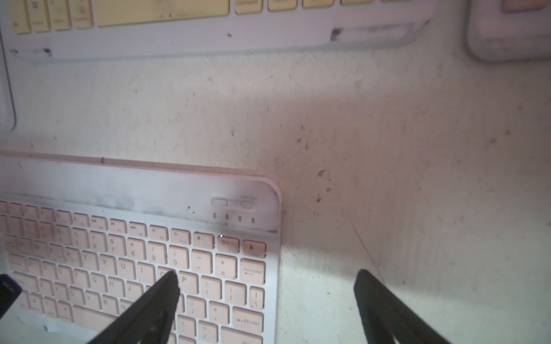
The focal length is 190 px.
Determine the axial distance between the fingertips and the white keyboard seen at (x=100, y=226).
4.9 cm
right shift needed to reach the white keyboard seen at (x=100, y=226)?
no
